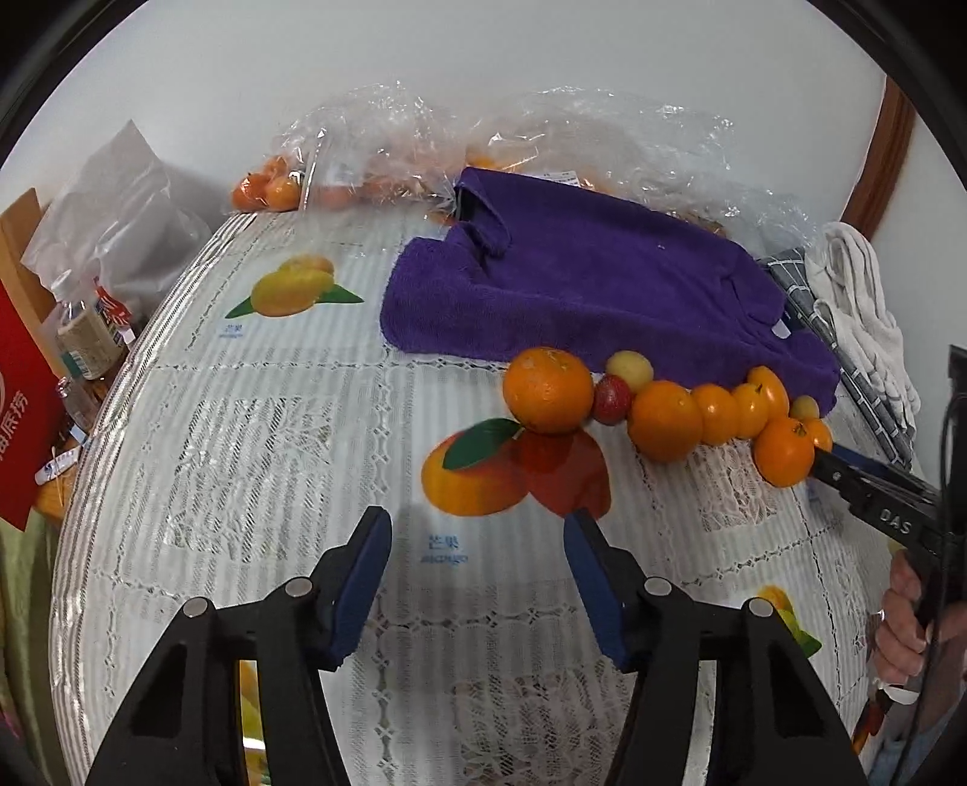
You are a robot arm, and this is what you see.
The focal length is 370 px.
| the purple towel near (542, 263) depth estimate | 9.8 in |
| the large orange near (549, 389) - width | 1.6 in |
